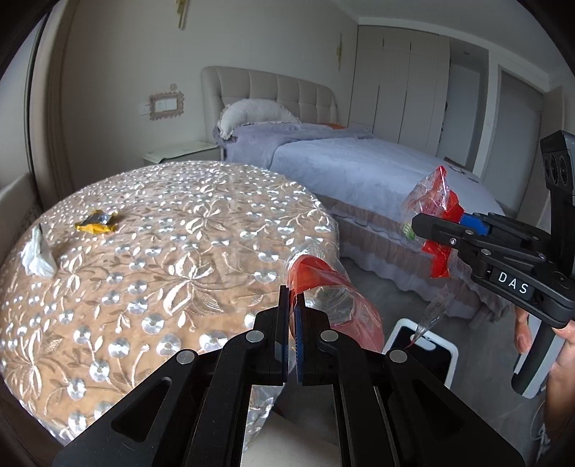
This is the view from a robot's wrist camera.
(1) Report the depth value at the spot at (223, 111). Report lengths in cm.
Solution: The spot at (223, 111) sits about 134.2 cm away.
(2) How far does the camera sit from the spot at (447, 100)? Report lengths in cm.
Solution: Close to 231.9 cm.
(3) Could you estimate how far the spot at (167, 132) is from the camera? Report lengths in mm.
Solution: It's roughly 1299 mm from the lens.
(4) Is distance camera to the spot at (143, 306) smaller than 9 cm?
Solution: no
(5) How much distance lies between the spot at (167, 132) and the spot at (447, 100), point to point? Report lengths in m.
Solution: About 3.886 m apart.
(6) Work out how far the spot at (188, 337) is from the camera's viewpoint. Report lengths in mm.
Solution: Maybe 170 mm.
